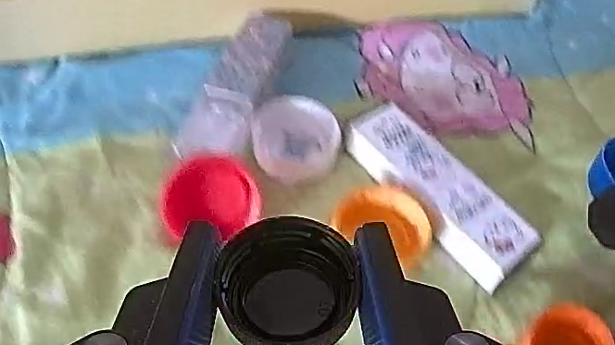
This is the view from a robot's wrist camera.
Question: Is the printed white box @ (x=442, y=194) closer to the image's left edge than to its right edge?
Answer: No.

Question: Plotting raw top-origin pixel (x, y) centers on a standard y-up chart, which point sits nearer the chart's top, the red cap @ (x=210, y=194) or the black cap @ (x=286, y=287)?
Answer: The black cap.

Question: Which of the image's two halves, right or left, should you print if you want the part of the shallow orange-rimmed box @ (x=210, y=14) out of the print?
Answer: Right.

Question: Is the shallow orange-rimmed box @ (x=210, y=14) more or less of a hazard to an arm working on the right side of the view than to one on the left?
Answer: Less.

